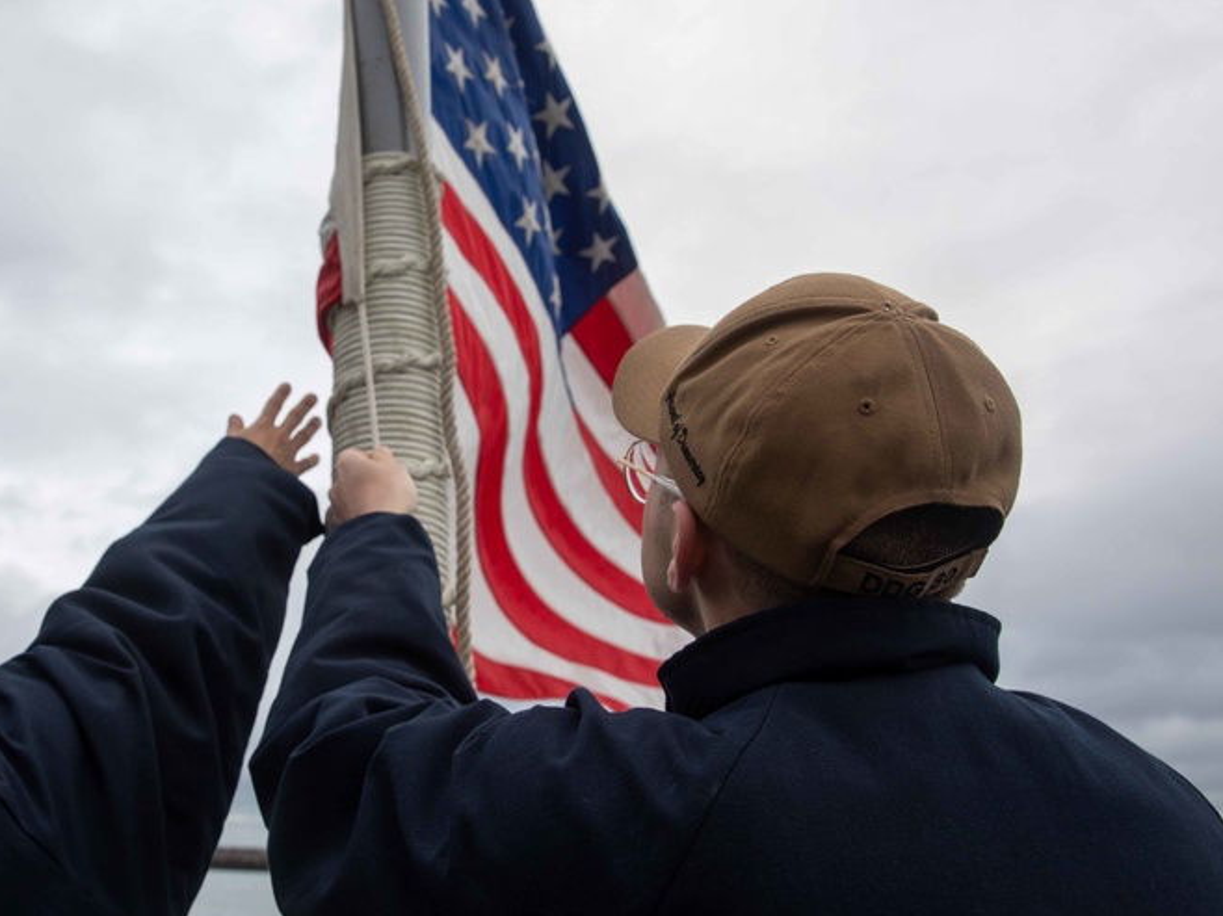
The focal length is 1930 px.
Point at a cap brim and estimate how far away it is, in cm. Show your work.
Location: (651, 376)
Edge pixels: (623, 428), (683, 326)
Span in the image = √((683 - 623)² + (428 - 326)²) = 118 px
Actual span ≈ 8.2 cm
Distance = focal length × actual span / span in the image = 1930 × 8.2 / 118 = 134.1 cm
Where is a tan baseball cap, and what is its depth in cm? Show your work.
Location: (826, 428)
Edge pixels: (618, 383), (1019, 465)
Span in the image = √((1019 - 618)² + (465 - 383)²) = 409 px
Actual span ≈ 23.2 cm
Distance = focal length × actual span / span in the image = 1930 × 23.2 / 409 = 109.5 cm
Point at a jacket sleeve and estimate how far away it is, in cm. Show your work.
Location: (144, 692)
Edge pixels: (62, 863), (259, 450)
Span in the image = √((259 - 62)² + (863 - 450)²) = 458 px
Actual span ≈ 32.9 cm
Distance = focal length × actual span / span in the image = 1930 × 32.9 / 458 = 138.6 cm
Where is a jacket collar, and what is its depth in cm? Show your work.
Location: (828, 647)
Edge pixels: (660, 669), (999, 625)
Span in the image = √((999 - 660)² + (669 - 625)²) = 342 px
Actual span ≈ 19.1 cm
Distance = focal length × actual span / span in the image = 1930 × 19.1 / 342 = 107.8 cm
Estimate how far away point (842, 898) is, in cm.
98.2
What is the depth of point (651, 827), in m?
1.010
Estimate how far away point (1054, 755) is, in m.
1.032
